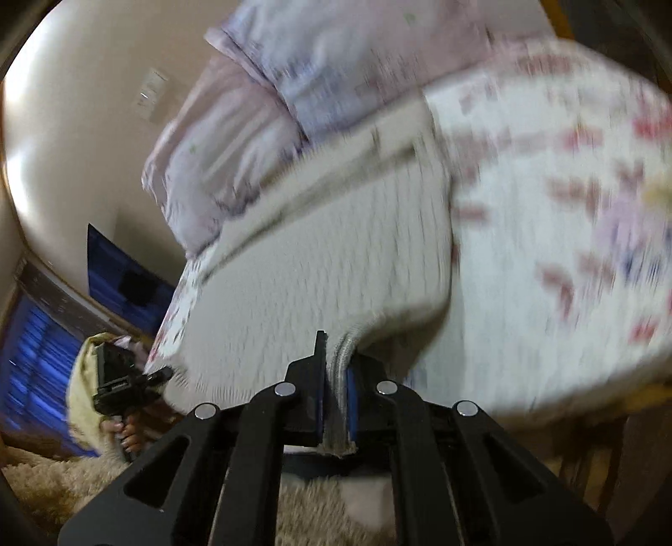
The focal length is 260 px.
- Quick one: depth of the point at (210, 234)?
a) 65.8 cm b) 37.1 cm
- a
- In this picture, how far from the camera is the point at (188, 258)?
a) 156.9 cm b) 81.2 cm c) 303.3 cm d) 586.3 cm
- b
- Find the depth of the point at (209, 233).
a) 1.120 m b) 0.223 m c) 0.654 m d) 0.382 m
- c
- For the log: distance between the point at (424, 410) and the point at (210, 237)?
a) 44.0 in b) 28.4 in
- b
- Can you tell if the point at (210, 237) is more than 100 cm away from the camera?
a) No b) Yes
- a
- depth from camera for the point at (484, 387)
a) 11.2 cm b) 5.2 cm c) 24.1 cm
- a
